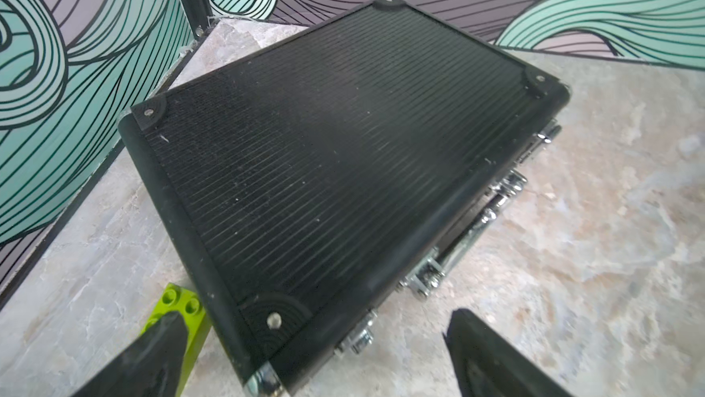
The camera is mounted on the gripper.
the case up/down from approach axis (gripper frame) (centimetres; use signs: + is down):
-1.0
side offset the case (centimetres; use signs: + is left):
-0.9
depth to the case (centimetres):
16.5
